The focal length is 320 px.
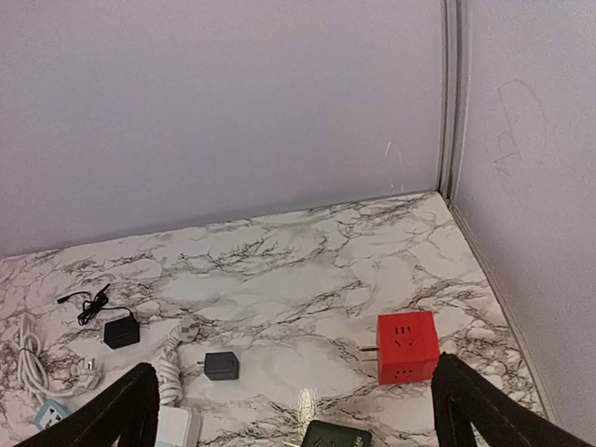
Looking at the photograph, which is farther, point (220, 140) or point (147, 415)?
point (220, 140)

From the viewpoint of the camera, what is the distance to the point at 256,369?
353 mm

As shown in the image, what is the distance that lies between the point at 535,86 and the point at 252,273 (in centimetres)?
45.1

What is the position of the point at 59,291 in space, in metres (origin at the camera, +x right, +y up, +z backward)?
(-0.458, -0.138, -0.513)

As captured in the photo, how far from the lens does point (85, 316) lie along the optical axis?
43.9 centimetres

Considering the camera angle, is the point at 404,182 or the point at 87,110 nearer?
the point at 87,110

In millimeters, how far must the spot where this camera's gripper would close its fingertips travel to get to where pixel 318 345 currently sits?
290

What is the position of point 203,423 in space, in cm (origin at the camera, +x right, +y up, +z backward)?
(-9.8, -22.8, -30.6)

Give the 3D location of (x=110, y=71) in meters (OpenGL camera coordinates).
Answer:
(-0.280, 0.233, -0.409)

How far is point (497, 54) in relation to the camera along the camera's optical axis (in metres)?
0.314

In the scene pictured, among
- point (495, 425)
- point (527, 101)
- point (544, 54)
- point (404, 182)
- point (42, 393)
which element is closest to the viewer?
point (495, 425)

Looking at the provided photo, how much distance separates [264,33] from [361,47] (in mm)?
140

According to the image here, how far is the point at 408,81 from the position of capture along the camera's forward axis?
443 millimetres

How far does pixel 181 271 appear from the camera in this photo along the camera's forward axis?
1.651ft

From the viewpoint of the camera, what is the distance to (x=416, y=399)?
288 mm

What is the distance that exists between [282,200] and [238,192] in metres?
0.079

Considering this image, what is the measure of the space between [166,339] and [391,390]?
0.300 meters

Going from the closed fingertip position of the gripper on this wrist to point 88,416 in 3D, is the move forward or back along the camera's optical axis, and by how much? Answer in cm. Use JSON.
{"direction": "back", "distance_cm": 3.5}

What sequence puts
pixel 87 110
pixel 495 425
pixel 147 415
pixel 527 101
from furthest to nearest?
pixel 87 110 > pixel 527 101 > pixel 147 415 > pixel 495 425

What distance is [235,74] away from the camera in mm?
432

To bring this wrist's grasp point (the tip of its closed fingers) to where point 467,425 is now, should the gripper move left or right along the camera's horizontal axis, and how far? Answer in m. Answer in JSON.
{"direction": "right", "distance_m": 0.054}

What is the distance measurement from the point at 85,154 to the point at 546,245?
2.352 ft

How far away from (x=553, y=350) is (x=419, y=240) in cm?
25.6

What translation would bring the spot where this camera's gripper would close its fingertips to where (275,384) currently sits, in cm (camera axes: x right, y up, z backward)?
(-1.9, -13.3, -24.1)

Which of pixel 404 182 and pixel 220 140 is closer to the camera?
pixel 220 140

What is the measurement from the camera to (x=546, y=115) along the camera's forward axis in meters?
0.256

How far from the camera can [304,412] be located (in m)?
0.303
